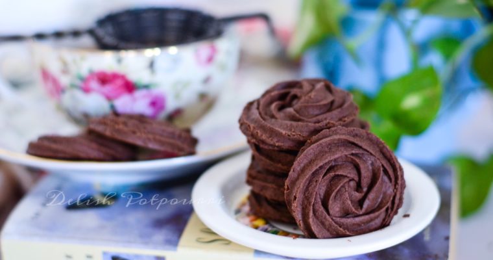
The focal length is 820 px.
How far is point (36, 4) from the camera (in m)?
0.503
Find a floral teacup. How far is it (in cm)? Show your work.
Position in the image: (138, 78)
Endpoints: (41, 80), (233, 71)
Size in the image = sqrt((233 - 41)^2 + (80 - 71)^2) = 192 px
Real size: about 9.7 cm
Distance from the camera = focal length * real size / size in the image = 820 * 9.7 / 192 = 41.4 cm
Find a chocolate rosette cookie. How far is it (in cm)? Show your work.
Position in the image: (344, 184)
Endpoints: (287, 205), (399, 164)
Size in the image = sqrt((399 - 287)^2 + (205 - 164)^2) = 119 px
Real size: about 4.8 cm
Distance from the camera = focal length * real size / size in the image = 820 * 4.8 / 119 = 33.1 cm
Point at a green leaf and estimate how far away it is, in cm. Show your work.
Position in the image: (410, 100)
Endpoints: (387, 119), (438, 78)
Size in the image = sqrt((438 - 387)^2 + (119 - 78)^2) = 65 px
Real size: about 3.2 cm
Distance from the camera = focal length * real size / size in the image = 820 * 3.2 / 65 = 40.4 cm
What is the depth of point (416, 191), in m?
0.362
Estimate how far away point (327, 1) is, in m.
0.457
